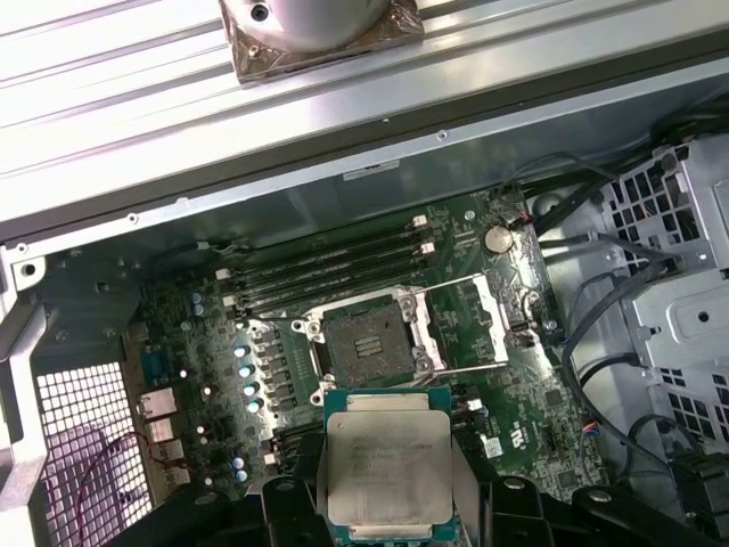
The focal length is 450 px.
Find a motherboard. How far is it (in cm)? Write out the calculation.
Pixel: (428, 295)
Edges: (148, 427), (561, 337)
Apparent span = √((561 - 148)² + (427 - 337)²) = 423 px
True span ≈ 29.7 cm
Depth = focal length × true span / apparent span = 450 × 29.7 / 423 = 31.6 cm
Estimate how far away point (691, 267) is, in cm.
27.0
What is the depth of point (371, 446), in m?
0.156
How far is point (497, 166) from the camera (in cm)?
28.8
